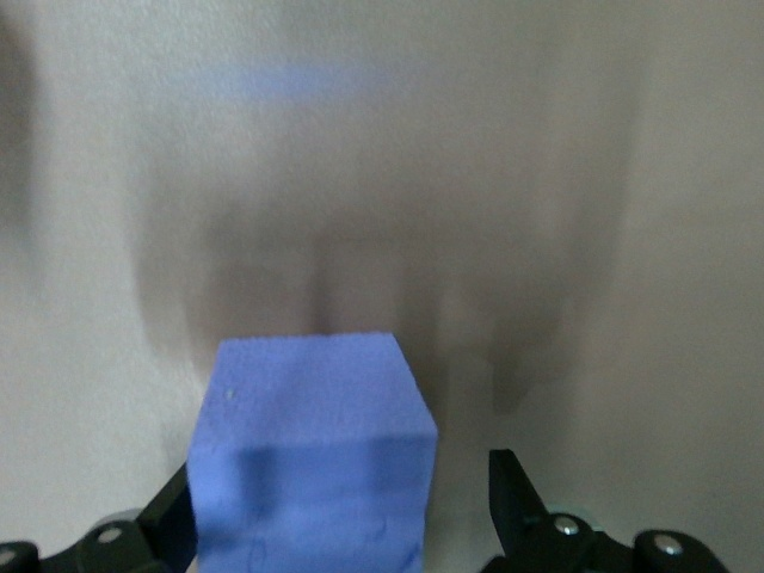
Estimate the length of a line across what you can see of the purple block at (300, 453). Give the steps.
Real size ≈ 5.4 cm
Edges: (189, 453), (433, 453)
Apparent size = 433 − 189 = 244 px
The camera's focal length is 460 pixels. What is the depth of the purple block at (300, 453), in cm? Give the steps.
Depth = focal length × real size ÷ apparent size = 460 × 5.4 ÷ 244 = 10.2 cm
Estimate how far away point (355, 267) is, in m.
0.155
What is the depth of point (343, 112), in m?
0.138
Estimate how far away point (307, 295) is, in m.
0.156
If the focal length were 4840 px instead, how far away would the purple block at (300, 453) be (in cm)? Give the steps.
Depth = focal length × real size ÷ apparent size = 4840 × 5.4 ÷ 244 = 107.1 cm
